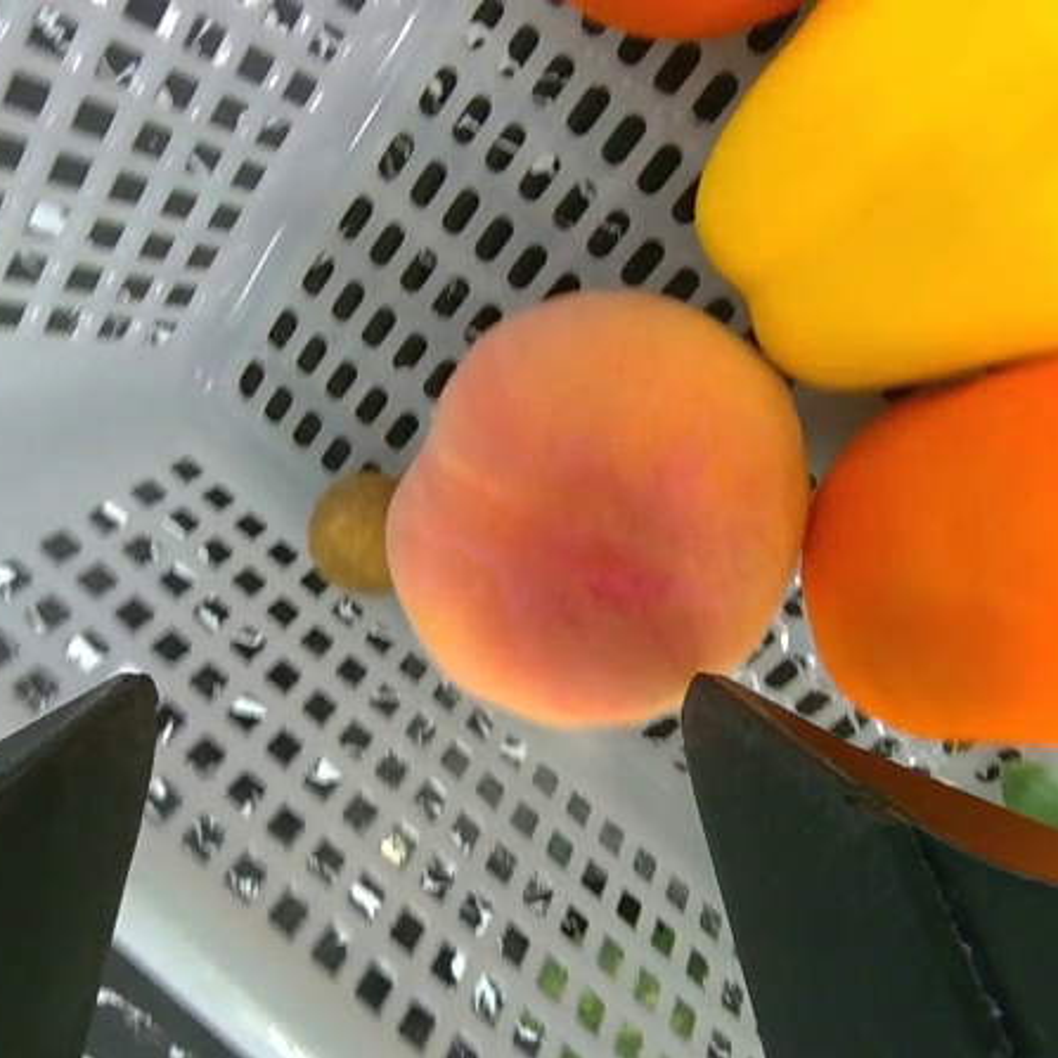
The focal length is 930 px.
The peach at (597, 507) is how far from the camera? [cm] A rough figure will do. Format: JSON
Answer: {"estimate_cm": 15}
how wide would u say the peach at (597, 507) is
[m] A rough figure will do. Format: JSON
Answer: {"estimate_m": 0.07}
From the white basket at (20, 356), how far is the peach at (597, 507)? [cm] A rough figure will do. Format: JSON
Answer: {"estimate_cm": 12}
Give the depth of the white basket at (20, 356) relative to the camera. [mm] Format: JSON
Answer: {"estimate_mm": 189}
